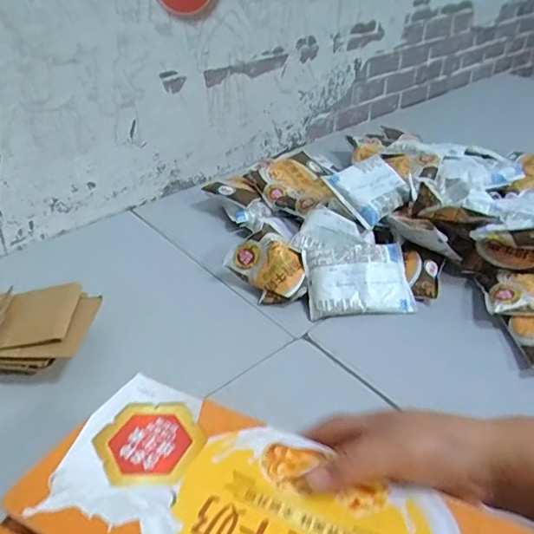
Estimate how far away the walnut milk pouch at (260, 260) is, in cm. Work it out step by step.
Edges: (244, 239), (298, 297)
Physical size ≈ 10.2 cm
Size in pixels = √((298 - 244)² + (297 - 239)²) = 79 px
Focal length ≈ 510 px
Distance from the camera = focal length × physical size / size in pixels = 510 × 10.2 / 79 = 65.8 cm
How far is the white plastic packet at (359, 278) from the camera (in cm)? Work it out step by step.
Edges: (307, 289), (411, 289)
Physical size ≈ 13.1 cm
Size in pixels = 411 - 307 = 104 px
Distance from the camera = focal length × physical size / size in pixels = 510 × 13.1 / 104 = 64.2 cm
